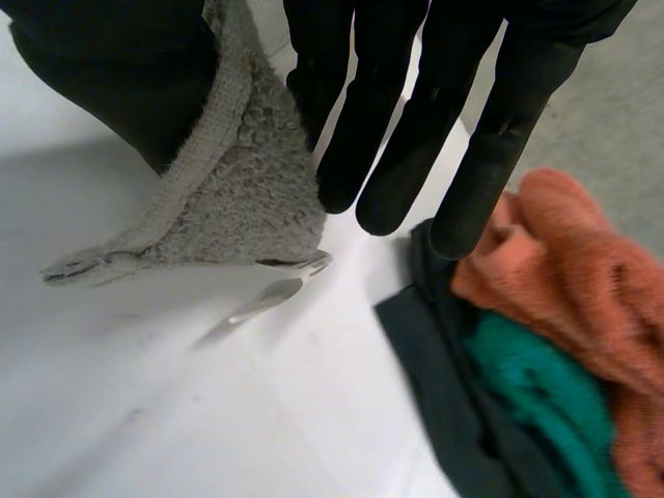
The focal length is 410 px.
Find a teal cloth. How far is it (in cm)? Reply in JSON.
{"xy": [545, 389], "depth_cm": 22.8}
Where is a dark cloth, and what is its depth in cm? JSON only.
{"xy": [488, 455], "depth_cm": 24.9}
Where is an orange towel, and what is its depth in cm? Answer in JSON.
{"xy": [550, 265], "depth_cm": 21.6}
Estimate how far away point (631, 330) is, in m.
0.190
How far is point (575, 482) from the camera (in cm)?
24.4
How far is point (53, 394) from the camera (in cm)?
12.3
